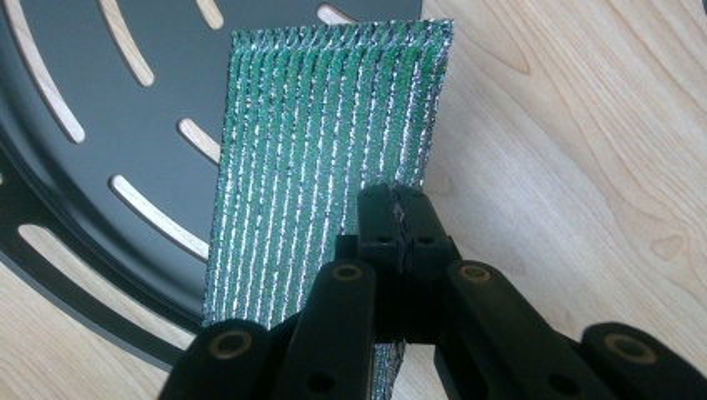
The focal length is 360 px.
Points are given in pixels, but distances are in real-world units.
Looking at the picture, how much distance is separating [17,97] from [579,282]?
269 millimetres

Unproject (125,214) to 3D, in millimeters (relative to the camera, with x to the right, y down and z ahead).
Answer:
(-102, 6, 162)

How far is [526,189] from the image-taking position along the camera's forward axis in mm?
167

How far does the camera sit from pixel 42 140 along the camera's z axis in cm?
16.0

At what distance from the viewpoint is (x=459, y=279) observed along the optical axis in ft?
0.237

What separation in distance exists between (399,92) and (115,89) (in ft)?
0.431

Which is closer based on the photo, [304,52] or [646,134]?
[304,52]

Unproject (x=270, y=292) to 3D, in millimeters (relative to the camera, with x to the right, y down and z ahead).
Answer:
(-31, 35, 137)

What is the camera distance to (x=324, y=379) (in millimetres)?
51

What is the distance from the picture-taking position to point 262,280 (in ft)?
0.451

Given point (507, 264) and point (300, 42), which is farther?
point (507, 264)

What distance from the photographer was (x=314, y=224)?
128 millimetres

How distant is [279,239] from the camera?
0.133m

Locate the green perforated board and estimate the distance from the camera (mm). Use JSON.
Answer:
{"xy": [325, 134], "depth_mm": 120}

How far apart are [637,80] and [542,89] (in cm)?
4.5

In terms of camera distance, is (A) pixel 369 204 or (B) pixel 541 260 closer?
(A) pixel 369 204

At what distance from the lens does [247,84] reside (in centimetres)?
12.5

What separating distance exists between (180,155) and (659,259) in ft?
0.746
